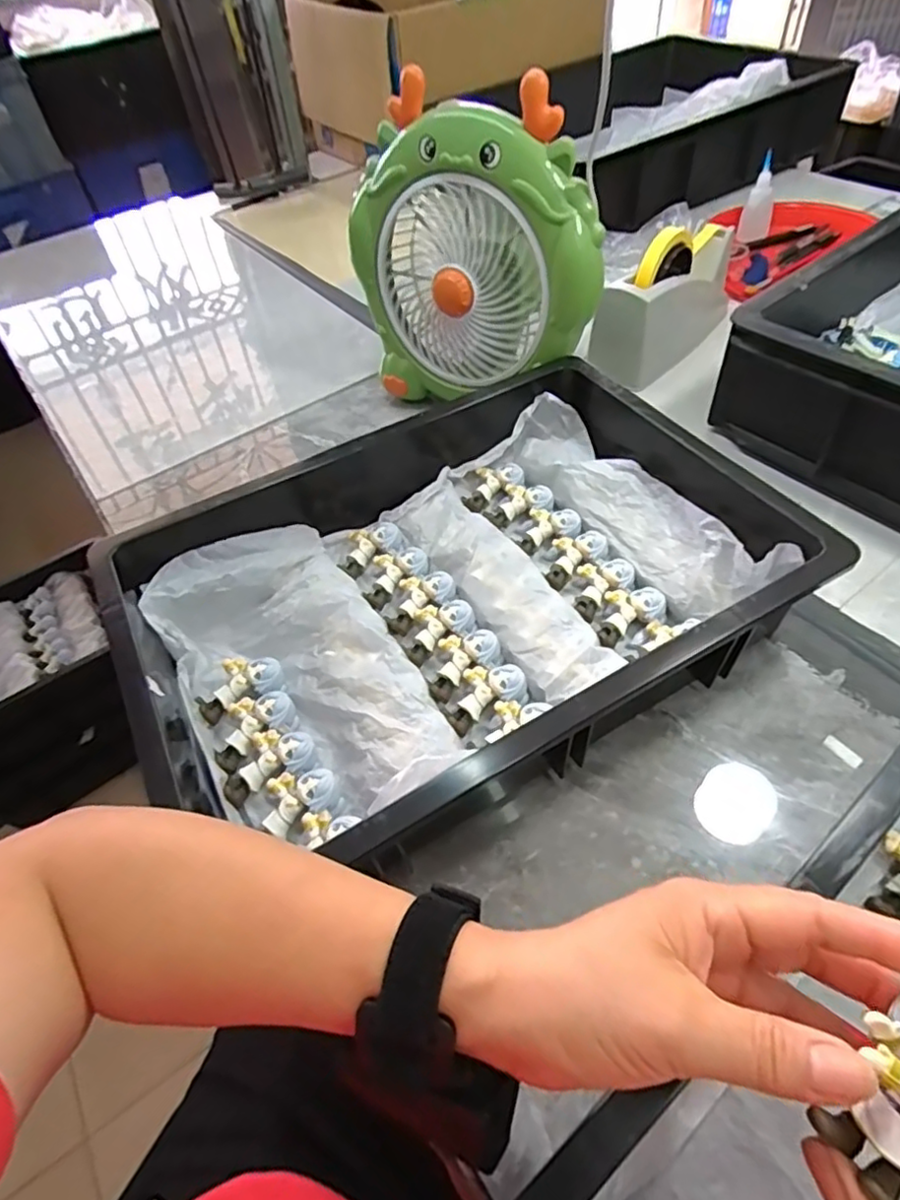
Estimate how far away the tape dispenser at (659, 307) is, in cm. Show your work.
Opposite edges: (732, 231), (597, 369)
True size ≈ 21.4 cm
Size in the image = √((732 - 597)² + (369 - 231)²) = 193 px
Focal length ≈ 620 px
Distance from the camera = focal length · true size / size in the image = 620 · 21.4 / 193 = 68.7 cm
